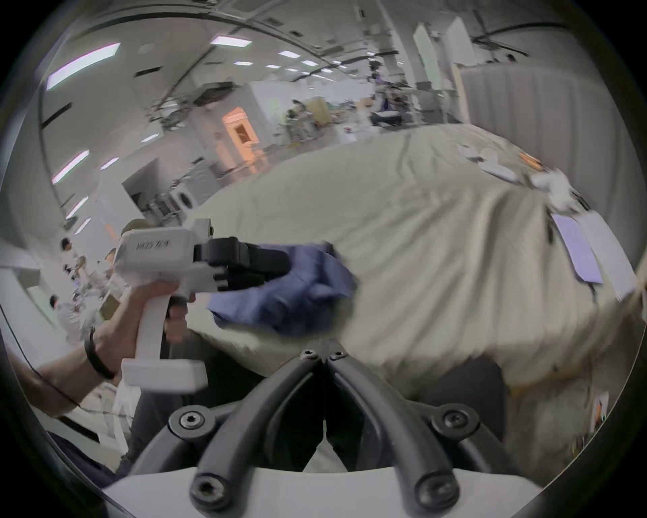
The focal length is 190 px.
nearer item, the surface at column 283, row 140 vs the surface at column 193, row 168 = The surface at column 193, row 168
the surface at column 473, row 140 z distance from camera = 51 centimeters
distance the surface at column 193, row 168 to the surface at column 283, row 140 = 478 centimeters
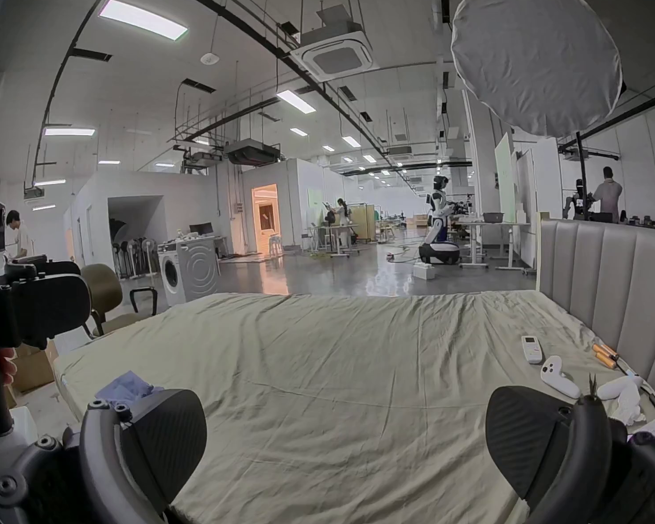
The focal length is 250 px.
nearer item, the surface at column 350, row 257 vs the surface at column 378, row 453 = The surface at column 378, row 453
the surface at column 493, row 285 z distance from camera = 261 centimeters
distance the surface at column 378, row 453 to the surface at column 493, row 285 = 298 centimeters
